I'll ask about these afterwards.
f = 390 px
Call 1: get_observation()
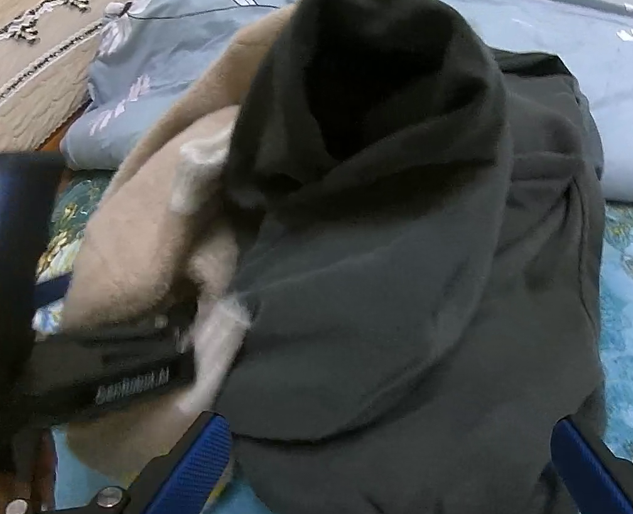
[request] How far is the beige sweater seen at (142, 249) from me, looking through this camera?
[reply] About 22.9 cm.
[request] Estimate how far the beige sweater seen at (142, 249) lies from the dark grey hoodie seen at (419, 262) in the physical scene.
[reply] About 17.2 cm.
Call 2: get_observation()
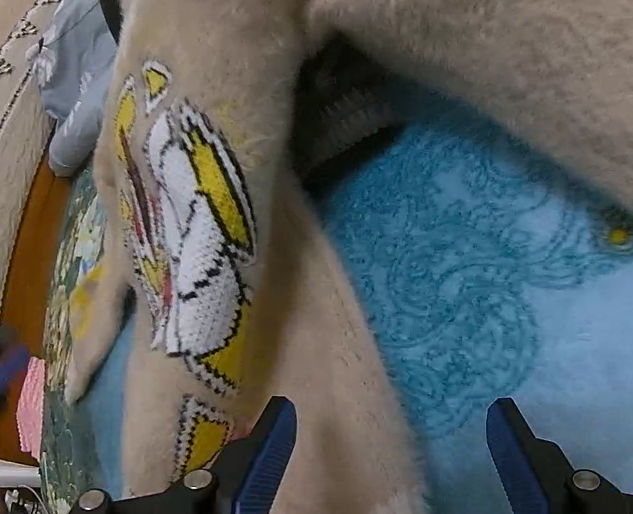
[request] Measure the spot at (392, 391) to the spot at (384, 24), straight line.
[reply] About 14.3 cm.
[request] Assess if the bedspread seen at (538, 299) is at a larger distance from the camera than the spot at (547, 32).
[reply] Yes.
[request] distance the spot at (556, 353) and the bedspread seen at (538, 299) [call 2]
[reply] About 2.0 cm.
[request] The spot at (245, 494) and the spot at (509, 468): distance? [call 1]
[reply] About 16.9 cm.
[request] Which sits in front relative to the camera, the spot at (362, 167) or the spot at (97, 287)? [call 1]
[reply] The spot at (362, 167).
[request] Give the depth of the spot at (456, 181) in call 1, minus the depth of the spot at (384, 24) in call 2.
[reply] 4.1 cm.
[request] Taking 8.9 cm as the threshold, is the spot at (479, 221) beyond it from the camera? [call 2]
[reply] Yes.
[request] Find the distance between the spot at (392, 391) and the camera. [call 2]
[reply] About 13.9 cm.
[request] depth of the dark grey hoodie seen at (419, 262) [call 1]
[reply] About 15.0 cm.
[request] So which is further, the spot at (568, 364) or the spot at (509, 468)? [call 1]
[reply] The spot at (568, 364).
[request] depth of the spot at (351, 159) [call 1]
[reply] About 17.5 cm.
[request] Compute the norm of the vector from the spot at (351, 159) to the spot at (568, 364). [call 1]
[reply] About 14.2 cm.
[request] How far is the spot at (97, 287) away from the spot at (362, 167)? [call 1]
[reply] About 17.0 cm.
